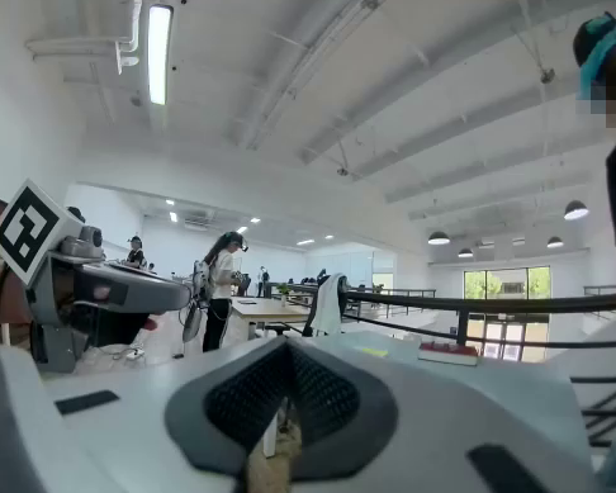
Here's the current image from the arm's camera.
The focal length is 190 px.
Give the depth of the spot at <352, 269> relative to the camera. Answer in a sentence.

The camera is separated from the spot at <352, 269> by 594.1 cm.

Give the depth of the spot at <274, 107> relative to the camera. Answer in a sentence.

The camera is separated from the spot at <274, 107> by 227.9 cm.

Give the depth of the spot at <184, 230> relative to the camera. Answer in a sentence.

The camera is separated from the spot at <184, 230> by 570.6 cm.

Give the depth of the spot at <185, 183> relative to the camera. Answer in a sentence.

The camera is separated from the spot at <185, 183> by 272.5 cm.

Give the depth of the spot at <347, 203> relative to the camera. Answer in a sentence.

The camera is separated from the spot at <347, 203> by 468.6 cm.

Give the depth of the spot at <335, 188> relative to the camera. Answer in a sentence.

The camera is separated from the spot at <335, 188> by 452.0 cm.

